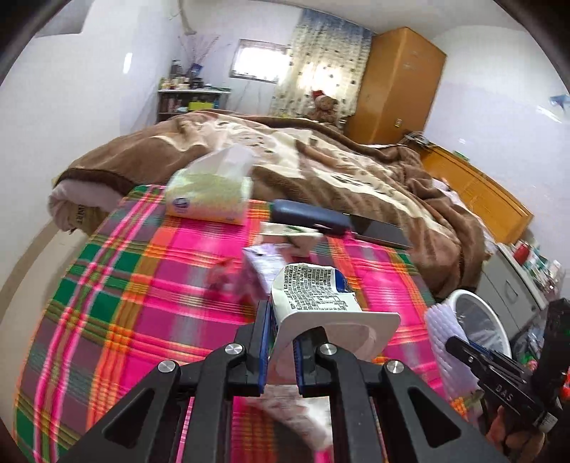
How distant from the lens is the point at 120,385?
0.422 ft

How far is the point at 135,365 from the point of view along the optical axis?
15.0 centimetres

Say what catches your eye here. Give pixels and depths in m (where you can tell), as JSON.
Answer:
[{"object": "dark blue case", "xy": [310, 217], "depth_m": 0.380}, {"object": "brown blanket", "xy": [321, 160], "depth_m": 0.965}, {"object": "tissue pack", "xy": [210, 192], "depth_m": 0.316}, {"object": "wooden wardrobe", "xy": [399, 82], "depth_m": 1.339}, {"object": "black phone", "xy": [381, 232], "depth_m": 0.439}, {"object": "crushed white yogurt cup", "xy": [321, 303]}]

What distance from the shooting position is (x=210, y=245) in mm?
300

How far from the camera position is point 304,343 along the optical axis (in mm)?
85

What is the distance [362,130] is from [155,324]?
2361 millimetres

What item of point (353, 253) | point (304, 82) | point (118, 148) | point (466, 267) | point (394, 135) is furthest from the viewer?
point (304, 82)

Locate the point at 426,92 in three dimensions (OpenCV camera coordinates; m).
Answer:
(1.415, -1.547, 1.382)

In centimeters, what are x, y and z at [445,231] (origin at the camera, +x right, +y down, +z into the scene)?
(70.3, -8.0, 76.0)

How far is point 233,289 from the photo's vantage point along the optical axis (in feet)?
0.830

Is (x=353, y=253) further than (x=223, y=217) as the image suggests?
Yes

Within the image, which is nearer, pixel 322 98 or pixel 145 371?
pixel 145 371

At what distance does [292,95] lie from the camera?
2027mm

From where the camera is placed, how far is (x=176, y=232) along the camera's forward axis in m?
0.302

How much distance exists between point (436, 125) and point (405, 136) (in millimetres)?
392

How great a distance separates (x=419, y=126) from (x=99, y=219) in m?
2.485

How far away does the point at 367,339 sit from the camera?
4.10 inches

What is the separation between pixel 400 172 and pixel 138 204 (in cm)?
143.8
